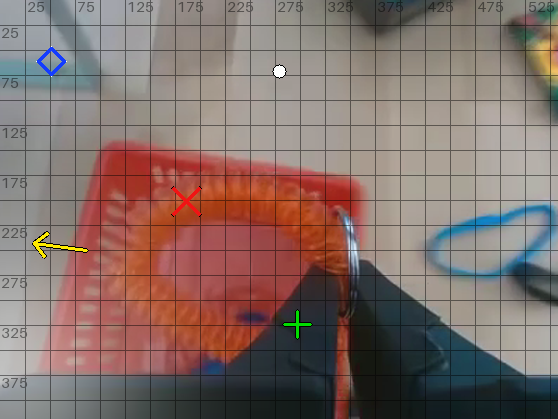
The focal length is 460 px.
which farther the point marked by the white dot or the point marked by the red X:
The point marked by the white dot.
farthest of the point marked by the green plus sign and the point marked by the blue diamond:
The point marked by the blue diamond.
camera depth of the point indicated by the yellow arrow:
9 inches.
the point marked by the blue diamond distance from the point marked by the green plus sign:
10 inches.
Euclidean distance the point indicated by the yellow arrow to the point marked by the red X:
6 inches.
